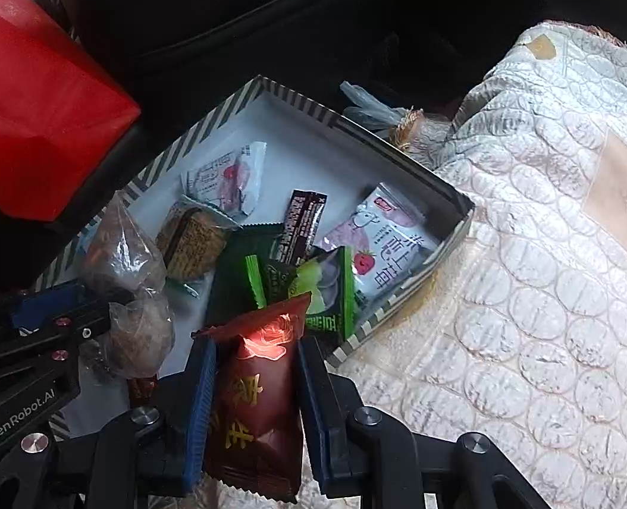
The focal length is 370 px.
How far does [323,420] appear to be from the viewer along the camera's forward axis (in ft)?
0.259

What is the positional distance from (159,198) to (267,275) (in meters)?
0.162

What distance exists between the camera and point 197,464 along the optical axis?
0.069 m

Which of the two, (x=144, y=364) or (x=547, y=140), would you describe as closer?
(x=144, y=364)

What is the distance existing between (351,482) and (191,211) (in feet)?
0.747

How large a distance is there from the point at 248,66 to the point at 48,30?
0.204m

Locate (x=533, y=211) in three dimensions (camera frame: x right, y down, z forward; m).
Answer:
(0.168, -0.032, 0.239)

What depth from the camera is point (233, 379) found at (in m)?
0.103

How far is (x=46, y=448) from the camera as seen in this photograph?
54 mm

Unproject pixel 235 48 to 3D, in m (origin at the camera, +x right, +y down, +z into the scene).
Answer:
(-0.067, -0.199, 0.306)

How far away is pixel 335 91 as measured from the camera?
47.5cm

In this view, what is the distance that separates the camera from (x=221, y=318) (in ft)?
0.773

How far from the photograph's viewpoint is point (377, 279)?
0.220 meters

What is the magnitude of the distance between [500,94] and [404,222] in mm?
184

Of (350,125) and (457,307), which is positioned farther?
(350,125)

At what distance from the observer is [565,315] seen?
0.638 feet

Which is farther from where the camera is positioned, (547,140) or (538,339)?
(547,140)

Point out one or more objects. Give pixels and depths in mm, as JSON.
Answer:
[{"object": "red packet", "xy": [257, 407], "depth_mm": 98}]
